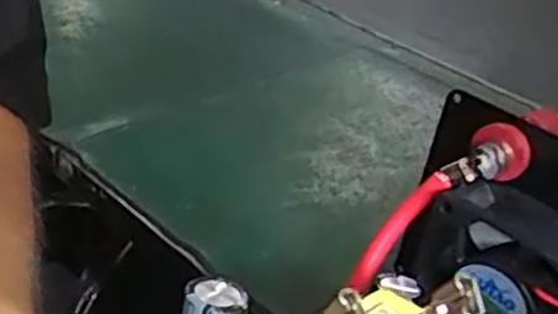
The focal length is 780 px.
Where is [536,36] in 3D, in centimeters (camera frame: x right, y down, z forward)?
(43.5, -20.6, 141.1)

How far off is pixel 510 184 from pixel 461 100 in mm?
34

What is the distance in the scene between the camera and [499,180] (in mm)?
278

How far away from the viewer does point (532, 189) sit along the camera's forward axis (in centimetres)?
27.3

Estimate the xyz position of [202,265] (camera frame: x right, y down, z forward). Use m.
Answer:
(-0.032, 0.046, 0.325)

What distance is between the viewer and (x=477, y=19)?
4.939 feet

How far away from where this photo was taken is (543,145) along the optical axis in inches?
10.54

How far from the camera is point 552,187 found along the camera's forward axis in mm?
267

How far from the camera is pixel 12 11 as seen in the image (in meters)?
0.285

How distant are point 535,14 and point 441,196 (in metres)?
1.219

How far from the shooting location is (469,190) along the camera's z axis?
0.913 ft

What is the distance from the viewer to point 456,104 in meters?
0.290

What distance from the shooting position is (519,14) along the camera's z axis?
4.704ft

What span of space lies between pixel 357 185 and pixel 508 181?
12.2cm

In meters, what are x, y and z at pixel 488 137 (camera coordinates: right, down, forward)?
(0.070, -0.006, 0.277)

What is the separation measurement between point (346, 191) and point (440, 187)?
0.104 meters
